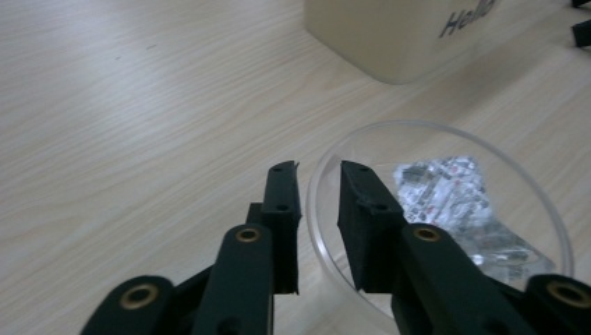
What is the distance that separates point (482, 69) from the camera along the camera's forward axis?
0.924 feet

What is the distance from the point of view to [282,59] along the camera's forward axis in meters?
0.285

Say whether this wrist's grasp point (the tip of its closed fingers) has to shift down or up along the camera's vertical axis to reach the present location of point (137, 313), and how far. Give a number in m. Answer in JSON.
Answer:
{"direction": "down", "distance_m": 0.019}

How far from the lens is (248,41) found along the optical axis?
0.993ft

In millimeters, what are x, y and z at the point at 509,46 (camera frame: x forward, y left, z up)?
(305, -219, 122)

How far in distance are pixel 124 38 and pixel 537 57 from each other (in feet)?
1.350

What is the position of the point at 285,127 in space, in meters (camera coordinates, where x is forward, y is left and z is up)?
(0.231, 0.007, 0.030)

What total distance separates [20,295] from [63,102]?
155mm

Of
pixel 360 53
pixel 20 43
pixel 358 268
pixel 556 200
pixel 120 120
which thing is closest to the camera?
pixel 358 268

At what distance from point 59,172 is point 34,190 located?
17 mm

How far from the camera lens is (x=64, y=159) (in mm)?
210

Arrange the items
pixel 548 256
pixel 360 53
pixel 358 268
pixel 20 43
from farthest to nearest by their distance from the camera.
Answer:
1. pixel 20 43
2. pixel 360 53
3. pixel 548 256
4. pixel 358 268

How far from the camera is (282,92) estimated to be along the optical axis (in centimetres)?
25.6

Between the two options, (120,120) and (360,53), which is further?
(360,53)

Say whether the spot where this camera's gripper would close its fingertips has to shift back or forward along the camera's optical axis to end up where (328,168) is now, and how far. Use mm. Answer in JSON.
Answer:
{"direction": "forward", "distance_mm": 91}

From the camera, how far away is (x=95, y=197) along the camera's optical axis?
7.59 inches

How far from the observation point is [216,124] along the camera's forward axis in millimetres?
232

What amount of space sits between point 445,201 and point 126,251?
0.190 m

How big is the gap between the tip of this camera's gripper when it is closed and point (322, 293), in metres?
0.077

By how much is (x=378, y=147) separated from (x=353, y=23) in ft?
0.371

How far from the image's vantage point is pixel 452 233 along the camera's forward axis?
0.570ft

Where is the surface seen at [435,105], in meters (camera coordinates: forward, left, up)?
(0.250, -0.118, 0.051)

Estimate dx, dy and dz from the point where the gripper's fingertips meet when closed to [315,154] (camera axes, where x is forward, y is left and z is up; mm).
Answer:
(104, -5, 16)

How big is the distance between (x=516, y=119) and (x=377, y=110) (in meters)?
0.113

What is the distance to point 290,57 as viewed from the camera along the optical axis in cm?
28.6

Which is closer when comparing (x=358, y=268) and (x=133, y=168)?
(x=358, y=268)

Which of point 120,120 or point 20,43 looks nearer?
point 120,120
